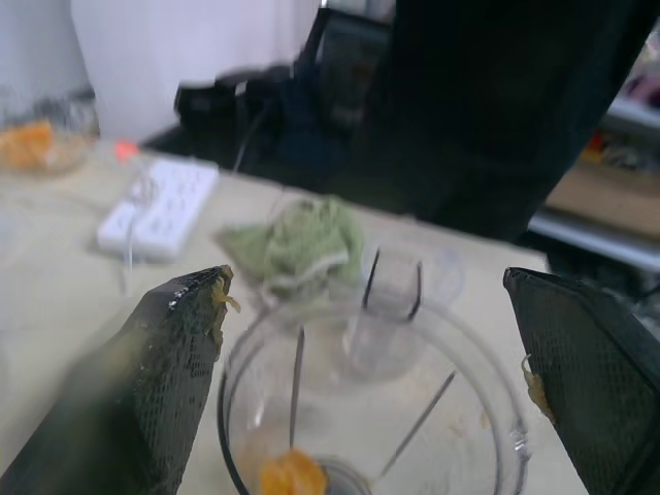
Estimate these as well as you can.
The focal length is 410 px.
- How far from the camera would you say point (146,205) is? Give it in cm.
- About 48.5 centimeters
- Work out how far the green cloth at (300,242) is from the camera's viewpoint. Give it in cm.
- About 44.7 centimeters
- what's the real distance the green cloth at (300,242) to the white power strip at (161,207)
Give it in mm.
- About 181 millimeters
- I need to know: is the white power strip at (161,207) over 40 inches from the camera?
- No
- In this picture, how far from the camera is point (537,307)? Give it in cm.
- About 8.6 centimeters
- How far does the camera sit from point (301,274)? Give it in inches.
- About 16.7 inches
